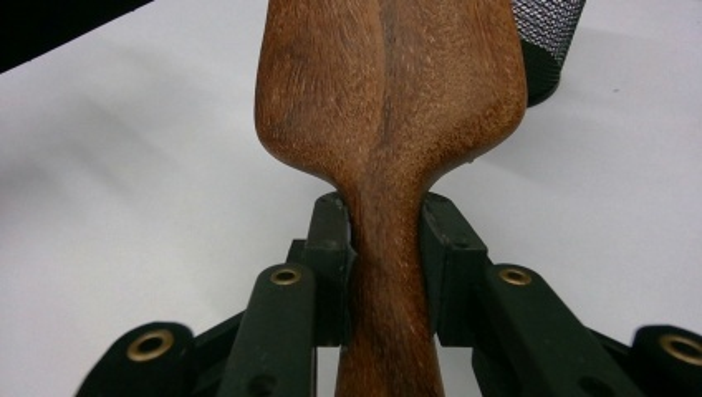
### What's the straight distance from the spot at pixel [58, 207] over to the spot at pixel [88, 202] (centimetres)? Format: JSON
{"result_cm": 2.2}

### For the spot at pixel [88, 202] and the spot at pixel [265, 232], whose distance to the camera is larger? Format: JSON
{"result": "spot at pixel [88, 202]"}

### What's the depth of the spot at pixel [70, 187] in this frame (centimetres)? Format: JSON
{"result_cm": 25.7}

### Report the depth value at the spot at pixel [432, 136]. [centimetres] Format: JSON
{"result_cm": 8.7}

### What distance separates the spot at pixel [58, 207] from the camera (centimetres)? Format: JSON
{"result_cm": 24.6}

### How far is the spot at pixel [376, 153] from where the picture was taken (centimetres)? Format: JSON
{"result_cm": 8.8}

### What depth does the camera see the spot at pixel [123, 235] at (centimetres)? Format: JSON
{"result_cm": 22.2}

